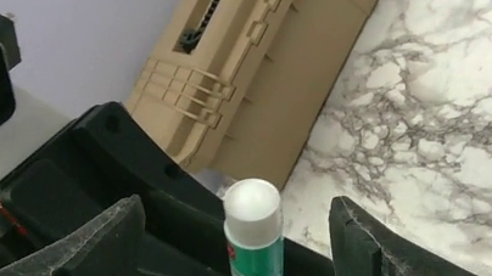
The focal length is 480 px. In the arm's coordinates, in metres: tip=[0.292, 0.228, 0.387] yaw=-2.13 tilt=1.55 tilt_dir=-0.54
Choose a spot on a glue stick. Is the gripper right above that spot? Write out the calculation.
Glue stick: pixel (253, 201)
Where the gripper would land: (236, 208)
Gap right in the picture ≈ 0.004 m
Gap up in the picture ≈ 0.003 m
Picture right, in the arm's axes = (cos(yaw), sin(yaw)) = (cos(-2.13), sin(-2.13)) = (-0.531, -0.848)
Picture up, in the arm's axes = (-sin(yaw), cos(yaw)) = (0.848, -0.531)
Move = gap right · picture right + gap up · picture up = 0.004 · (-0.531, -0.848) + 0.003 · (0.848, -0.531) = (0.000, -0.005) m
Target = tip + move = (0.292, 0.228) + (0.000, -0.005) = (0.292, 0.223) m
Length of the move = √(0.000² + (-0.005)²) = 0.005 m
Lined up (within 0.02 m)? 0.005 < 0.02, so yes
